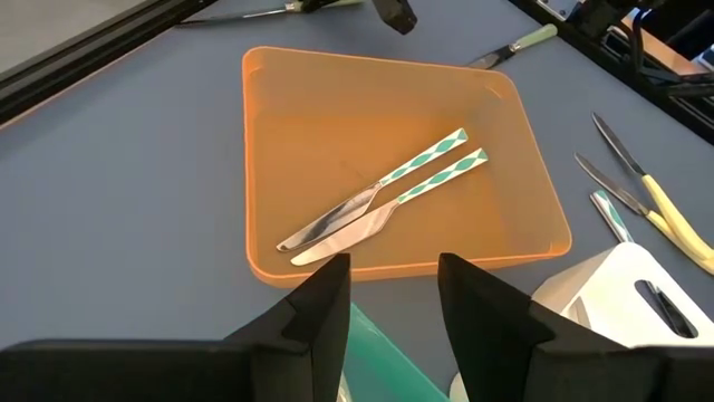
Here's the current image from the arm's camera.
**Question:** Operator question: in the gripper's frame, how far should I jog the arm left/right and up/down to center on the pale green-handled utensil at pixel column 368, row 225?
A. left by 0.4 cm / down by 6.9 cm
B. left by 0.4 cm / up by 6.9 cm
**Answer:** A

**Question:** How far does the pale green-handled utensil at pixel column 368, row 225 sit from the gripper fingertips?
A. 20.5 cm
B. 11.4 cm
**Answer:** A

